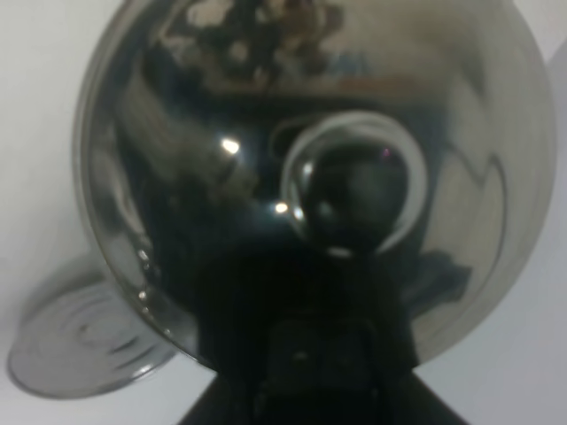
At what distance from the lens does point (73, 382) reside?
0.282m

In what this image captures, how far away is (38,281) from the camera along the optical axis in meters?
0.239

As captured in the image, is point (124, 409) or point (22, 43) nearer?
point (22, 43)

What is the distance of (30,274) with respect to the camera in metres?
0.235

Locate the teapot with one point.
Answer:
[221,167]

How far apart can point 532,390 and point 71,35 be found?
326 mm

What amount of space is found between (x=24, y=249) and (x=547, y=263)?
294 mm

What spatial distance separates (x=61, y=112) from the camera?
193mm

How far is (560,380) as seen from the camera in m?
0.329

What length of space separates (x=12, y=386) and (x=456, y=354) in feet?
0.919

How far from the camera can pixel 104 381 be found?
292 millimetres

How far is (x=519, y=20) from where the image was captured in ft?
0.865

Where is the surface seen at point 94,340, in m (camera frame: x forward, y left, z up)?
(0.273, 0.095, -0.063)

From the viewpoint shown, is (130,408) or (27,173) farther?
(130,408)

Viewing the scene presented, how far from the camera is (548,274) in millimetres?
334

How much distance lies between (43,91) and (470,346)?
31.0 centimetres

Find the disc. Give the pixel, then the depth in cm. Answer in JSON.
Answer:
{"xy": [81, 341], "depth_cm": 26.8}

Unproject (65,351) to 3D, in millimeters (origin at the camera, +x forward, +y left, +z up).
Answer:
(267, 107, -67)
